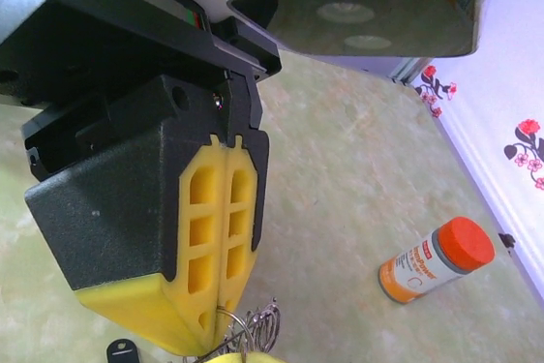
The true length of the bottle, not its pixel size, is 12 centimetres.
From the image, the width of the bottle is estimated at 5 centimetres.
